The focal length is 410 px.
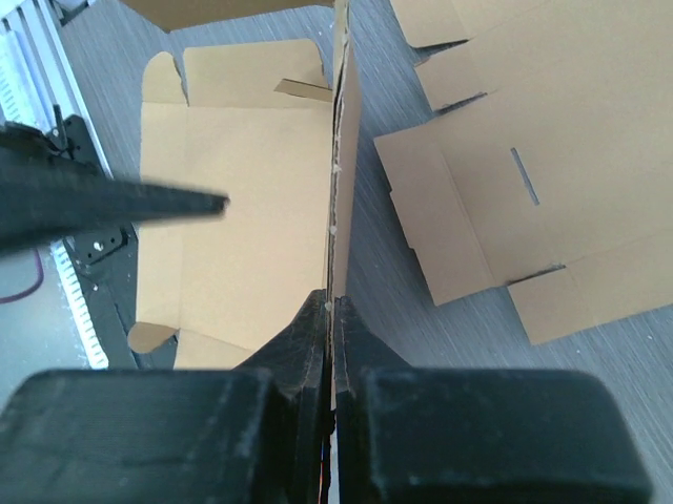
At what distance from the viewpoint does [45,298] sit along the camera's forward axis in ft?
1.78

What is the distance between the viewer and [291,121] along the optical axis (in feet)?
1.40

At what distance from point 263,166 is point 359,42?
0.561 feet

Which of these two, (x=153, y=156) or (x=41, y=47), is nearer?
(x=153, y=156)

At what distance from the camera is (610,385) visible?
35.7cm

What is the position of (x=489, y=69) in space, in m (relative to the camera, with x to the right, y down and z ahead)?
(0.150, -0.180, 0.404)

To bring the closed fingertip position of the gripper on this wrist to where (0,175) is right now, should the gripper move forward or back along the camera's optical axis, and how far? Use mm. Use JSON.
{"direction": "back", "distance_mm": 71}

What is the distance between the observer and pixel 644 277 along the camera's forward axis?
35.3 cm

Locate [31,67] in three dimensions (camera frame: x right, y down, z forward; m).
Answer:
(-0.437, -0.262, 0.581)

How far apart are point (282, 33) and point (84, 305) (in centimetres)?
41.5

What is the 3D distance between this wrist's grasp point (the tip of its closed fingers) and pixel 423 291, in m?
0.27

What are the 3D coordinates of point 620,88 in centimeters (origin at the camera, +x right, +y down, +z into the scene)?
(25.7, -14.9, 37.1)

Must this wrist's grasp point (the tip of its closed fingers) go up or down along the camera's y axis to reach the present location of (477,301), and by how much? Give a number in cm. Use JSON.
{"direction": "down", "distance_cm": 3.0}

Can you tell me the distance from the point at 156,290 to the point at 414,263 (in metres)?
0.30

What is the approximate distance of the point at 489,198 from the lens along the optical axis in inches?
15.54

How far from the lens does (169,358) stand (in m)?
0.48

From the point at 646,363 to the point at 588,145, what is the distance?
0.20 m

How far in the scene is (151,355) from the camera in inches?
19.16

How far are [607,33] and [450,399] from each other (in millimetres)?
471

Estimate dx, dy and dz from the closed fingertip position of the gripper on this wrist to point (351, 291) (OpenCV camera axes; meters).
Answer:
(0.017, 0.023, 0.278)

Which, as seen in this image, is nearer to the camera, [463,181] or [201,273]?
[463,181]

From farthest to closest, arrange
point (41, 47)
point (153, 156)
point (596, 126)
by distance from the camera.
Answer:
point (41, 47) > point (153, 156) > point (596, 126)

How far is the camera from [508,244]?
38.7 cm

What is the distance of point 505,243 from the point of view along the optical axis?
1.272ft

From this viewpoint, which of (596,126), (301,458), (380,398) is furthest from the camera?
(596,126)

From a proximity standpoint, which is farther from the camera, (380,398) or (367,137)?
(367,137)

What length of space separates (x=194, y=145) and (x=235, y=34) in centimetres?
15.3
